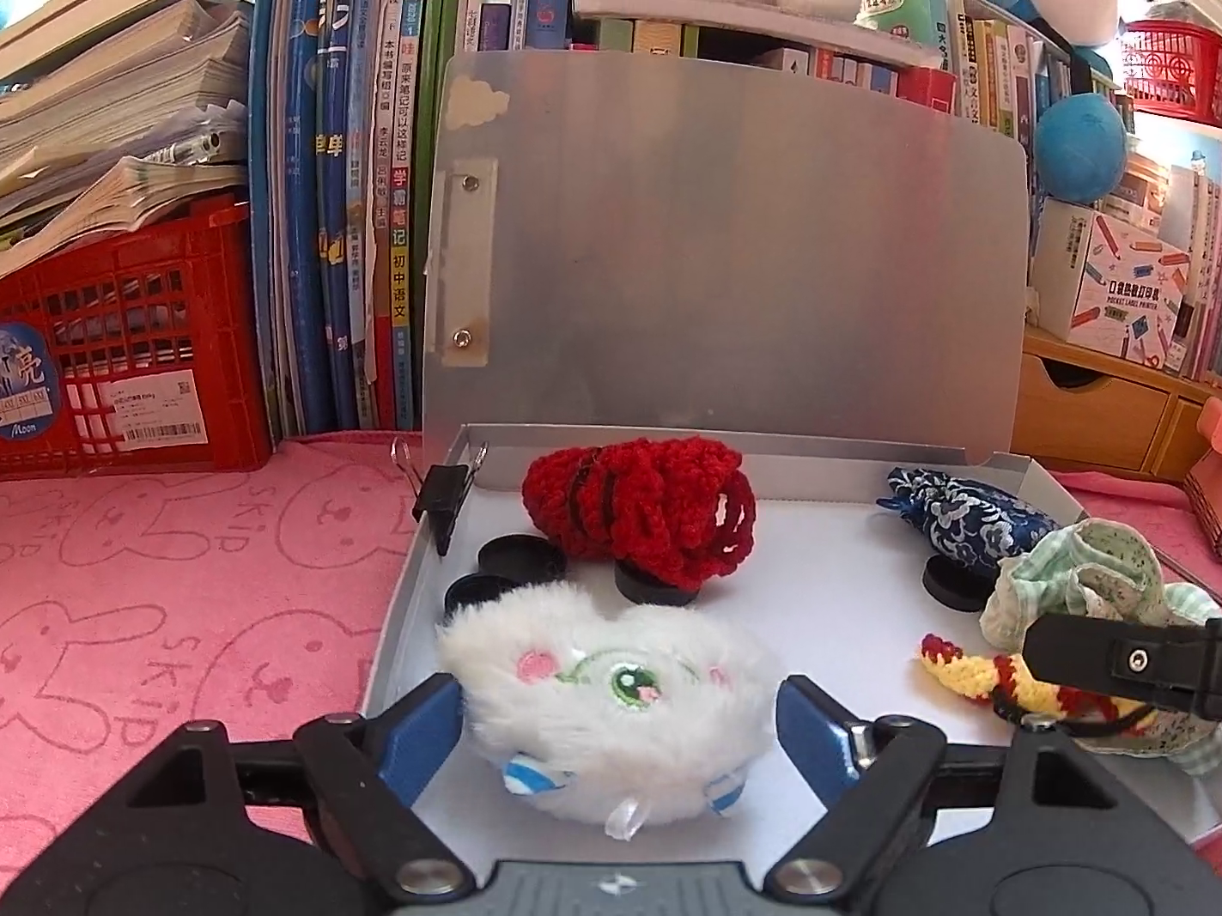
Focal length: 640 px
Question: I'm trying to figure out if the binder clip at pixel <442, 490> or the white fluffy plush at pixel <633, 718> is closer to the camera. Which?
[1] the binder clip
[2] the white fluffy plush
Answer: 2

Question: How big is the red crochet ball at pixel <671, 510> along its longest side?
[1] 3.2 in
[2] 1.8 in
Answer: 1

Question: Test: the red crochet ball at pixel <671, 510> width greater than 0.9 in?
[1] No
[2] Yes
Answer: 2

